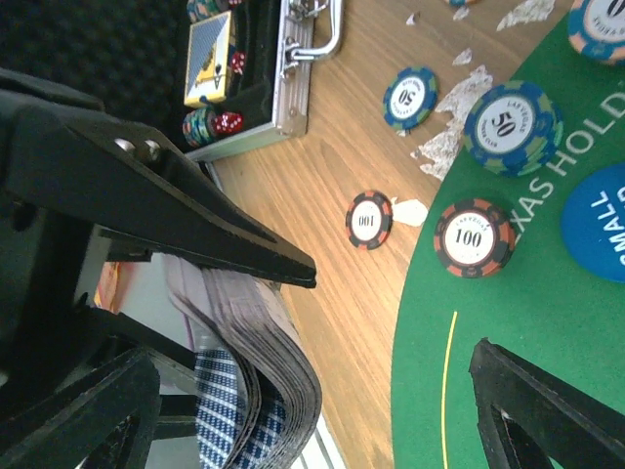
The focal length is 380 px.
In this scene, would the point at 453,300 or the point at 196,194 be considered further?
the point at 453,300

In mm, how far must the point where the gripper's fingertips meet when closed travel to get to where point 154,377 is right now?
43

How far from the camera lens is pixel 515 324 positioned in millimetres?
182

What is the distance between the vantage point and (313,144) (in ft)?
1.028

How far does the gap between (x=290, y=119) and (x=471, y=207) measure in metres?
0.173

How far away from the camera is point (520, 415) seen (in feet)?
0.261

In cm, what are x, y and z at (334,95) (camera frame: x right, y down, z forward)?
(1.6, -10.9, 29.7)

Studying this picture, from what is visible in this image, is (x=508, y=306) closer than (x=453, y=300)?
Yes

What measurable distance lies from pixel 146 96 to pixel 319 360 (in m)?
0.356

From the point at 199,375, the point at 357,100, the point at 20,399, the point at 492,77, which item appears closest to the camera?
the point at 20,399

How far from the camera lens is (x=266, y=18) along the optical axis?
359mm

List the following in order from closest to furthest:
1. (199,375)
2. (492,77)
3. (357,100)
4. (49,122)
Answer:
(49,122) < (199,375) < (492,77) < (357,100)

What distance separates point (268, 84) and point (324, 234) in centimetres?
12.9

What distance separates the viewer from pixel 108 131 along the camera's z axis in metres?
0.096

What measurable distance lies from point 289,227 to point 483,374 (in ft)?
0.815

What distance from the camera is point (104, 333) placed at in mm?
139

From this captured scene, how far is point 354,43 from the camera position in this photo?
28.3 cm

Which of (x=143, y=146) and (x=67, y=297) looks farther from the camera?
(x=67, y=297)

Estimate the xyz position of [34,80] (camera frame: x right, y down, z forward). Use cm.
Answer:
(-7.8, -4.3, 10.5)

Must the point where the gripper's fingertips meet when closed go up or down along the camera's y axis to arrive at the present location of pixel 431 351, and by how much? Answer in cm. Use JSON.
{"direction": "down", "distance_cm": 3.2}

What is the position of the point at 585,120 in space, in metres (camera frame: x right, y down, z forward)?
(0.118, -0.050, 0.165)

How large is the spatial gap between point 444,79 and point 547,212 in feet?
0.324

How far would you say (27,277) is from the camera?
10.1cm

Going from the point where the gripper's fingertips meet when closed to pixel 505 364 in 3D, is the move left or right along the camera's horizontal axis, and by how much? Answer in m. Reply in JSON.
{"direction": "right", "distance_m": 0.041}

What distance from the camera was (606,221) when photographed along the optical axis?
0.501 ft

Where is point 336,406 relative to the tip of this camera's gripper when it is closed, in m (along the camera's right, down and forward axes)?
(0.016, 0.090, 0.178)

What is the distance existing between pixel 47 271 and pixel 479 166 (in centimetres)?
19.5
